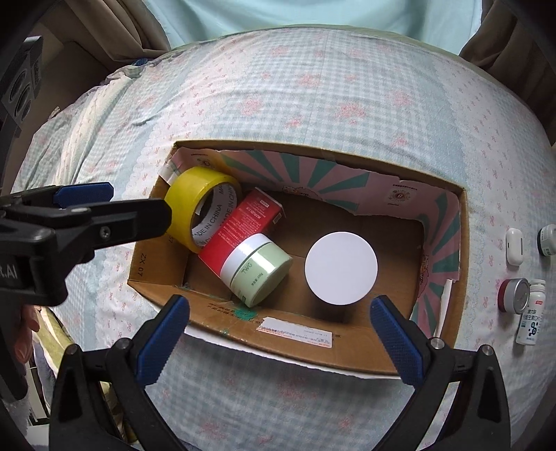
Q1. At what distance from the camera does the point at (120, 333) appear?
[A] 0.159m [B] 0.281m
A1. [B]

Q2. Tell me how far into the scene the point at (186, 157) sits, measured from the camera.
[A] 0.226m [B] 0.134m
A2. [A]

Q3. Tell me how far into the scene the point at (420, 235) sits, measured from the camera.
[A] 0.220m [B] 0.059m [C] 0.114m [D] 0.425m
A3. [A]

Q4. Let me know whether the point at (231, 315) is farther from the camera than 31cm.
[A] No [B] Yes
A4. [A]

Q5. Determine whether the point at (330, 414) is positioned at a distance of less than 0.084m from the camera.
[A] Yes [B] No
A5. [B]

